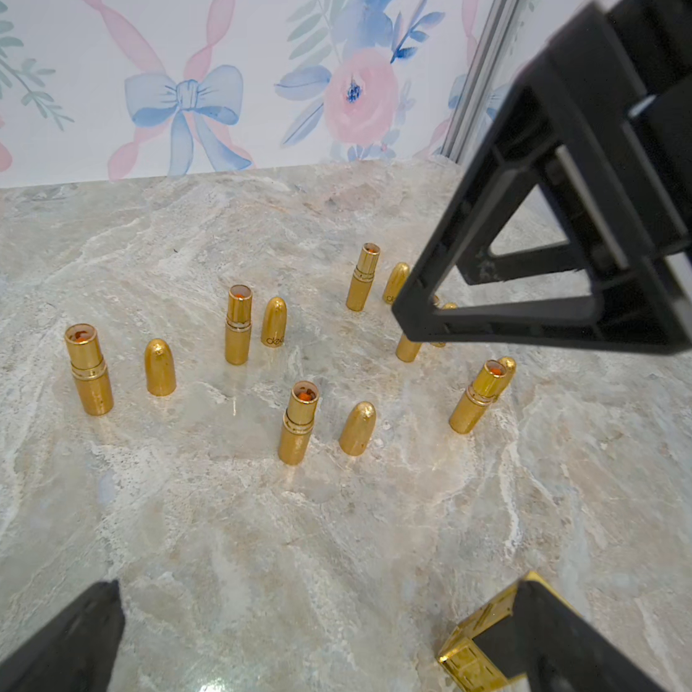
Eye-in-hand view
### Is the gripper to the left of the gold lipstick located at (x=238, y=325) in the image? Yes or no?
no

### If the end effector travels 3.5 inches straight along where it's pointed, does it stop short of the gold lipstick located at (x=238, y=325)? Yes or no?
yes

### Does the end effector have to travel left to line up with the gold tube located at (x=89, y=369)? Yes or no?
yes

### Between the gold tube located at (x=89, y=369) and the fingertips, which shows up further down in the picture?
the fingertips

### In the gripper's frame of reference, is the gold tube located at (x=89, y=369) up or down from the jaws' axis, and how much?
1.1 inches down

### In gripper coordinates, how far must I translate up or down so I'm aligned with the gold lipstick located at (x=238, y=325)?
1.1 inches down

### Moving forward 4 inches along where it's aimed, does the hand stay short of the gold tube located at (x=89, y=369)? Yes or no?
yes

